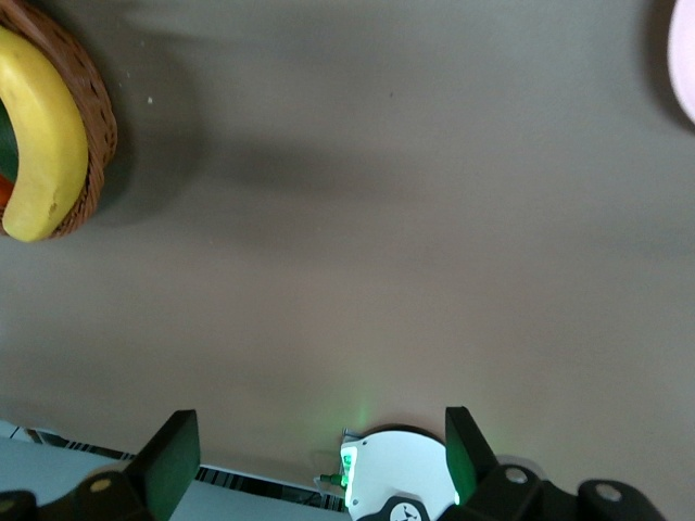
Estimate the distance between the camera and the point at (x=589, y=61). I need it in inches. Round it. Format: JSON

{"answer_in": 12}

Can you estimate how far the point at (x=93, y=83) is from the point at (x=378, y=363), in inches? Round it. Format: JSON

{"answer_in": 16}

Could you work out the distance between the point at (x=14, y=159) and the point at (x=45, y=29), in inches? Round it. Format: JSON

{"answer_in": 4}

